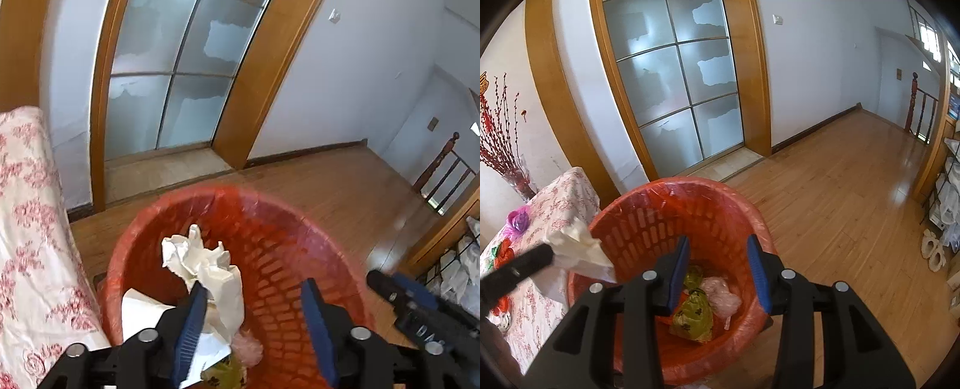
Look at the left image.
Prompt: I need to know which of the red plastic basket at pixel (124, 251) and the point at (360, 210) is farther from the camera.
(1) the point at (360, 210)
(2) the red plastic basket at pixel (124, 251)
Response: 1

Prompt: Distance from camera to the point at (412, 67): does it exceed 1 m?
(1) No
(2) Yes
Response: 2

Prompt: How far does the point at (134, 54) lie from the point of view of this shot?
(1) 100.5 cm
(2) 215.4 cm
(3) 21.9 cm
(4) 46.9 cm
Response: 1

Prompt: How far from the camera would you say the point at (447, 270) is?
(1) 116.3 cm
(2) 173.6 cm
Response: 1

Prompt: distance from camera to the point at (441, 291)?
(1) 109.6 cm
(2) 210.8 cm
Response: 1

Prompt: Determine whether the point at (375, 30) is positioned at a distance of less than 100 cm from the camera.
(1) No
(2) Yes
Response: 1

